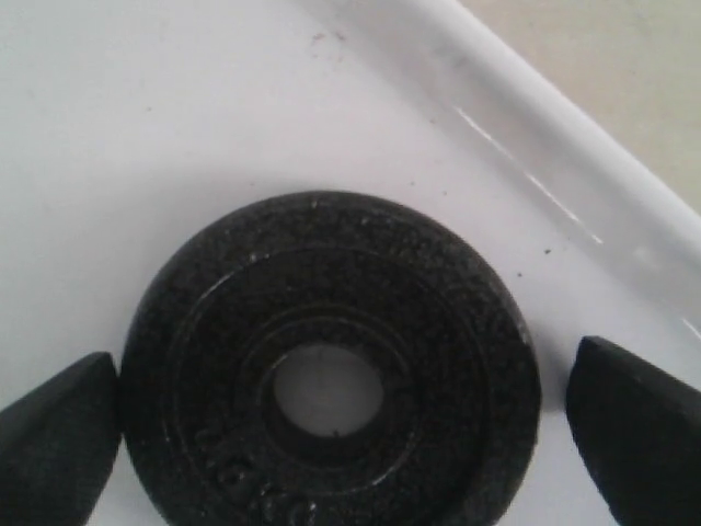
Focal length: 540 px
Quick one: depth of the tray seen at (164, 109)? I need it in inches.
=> 4.9 inches
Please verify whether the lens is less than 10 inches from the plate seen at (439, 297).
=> yep
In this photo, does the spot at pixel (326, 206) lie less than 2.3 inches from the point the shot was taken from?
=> nope
